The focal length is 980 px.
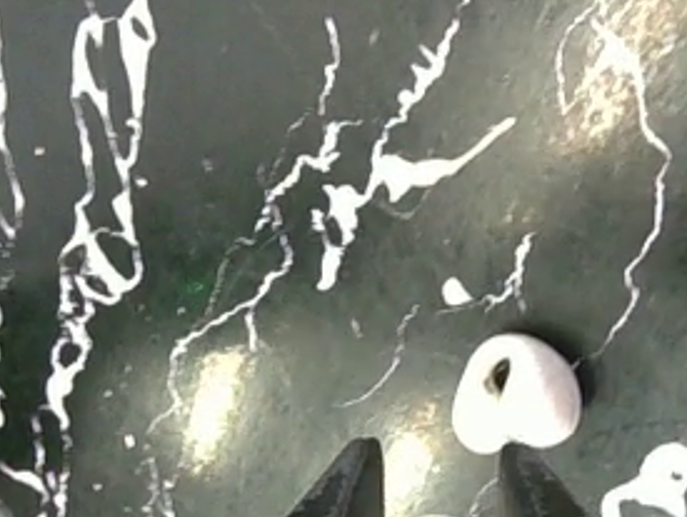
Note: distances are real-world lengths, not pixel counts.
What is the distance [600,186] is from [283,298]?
0.285ft

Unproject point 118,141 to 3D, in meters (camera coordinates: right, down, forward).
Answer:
(-0.055, -0.029, 0.251)

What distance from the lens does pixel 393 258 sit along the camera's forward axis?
0.681ft

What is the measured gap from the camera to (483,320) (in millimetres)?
198

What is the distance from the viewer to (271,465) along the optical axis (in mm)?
254

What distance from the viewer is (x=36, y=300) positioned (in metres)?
0.298

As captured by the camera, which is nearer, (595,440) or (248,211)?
(595,440)

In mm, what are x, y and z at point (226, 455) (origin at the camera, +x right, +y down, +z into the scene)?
(-31, 53, 265)

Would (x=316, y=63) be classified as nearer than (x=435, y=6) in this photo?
No

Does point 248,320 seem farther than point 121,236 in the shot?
No

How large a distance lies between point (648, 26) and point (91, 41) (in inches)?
5.55

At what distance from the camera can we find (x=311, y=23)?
0.663 ft

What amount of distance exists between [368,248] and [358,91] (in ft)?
0.109

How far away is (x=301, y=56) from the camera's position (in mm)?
206

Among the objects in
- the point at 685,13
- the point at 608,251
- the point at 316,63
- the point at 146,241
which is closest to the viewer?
the point at 685,13

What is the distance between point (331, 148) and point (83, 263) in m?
0.099

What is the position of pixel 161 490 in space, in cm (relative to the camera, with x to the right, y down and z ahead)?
(-5.3, 6.8, 29.0)

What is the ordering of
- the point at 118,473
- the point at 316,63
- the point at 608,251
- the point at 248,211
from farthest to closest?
1. the point at 118,473
2. the point at 248,211
3. the point at 316,63
4. the point at 608,251

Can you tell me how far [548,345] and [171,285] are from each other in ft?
0.359

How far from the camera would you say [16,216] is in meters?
0.290

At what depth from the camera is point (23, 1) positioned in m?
0.257

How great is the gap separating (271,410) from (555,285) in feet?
0.304

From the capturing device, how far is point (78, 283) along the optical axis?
0.281 metres
